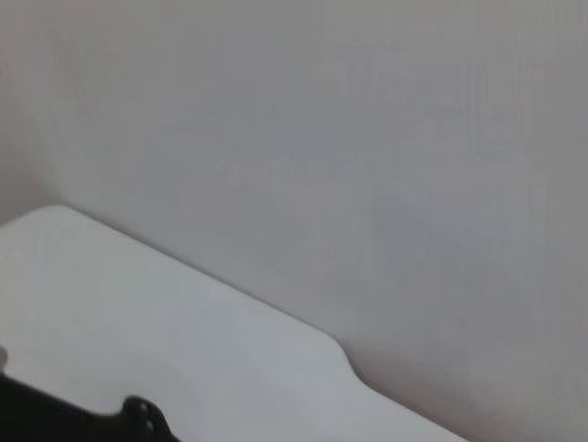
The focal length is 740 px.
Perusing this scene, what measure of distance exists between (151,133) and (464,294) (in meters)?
0.27

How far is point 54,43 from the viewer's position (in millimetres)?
580

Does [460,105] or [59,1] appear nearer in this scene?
[460,105]

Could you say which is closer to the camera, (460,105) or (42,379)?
(460,105)

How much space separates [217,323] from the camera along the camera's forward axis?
0.56 meters

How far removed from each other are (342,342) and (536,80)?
0.26 metres

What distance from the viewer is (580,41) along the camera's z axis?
324 mm

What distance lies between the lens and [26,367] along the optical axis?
1.741 feet

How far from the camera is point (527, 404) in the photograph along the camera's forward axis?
0.46m

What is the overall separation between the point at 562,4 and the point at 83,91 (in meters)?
0.39

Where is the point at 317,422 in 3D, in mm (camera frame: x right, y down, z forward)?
(15, 126, 463)

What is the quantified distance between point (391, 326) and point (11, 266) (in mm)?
348

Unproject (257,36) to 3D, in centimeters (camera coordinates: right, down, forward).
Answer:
(-2.1, -10.8, 44.1)

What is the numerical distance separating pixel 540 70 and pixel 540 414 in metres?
0.22

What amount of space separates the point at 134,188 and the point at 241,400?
0.731 ft

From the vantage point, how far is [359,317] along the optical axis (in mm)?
518

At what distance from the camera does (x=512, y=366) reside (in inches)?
17.59

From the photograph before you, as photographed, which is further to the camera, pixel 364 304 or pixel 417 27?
pixel 364 304

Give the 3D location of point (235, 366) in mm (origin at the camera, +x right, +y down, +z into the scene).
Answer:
(-41, 101, 514)

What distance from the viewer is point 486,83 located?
362 mm

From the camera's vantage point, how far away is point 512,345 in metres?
0.44
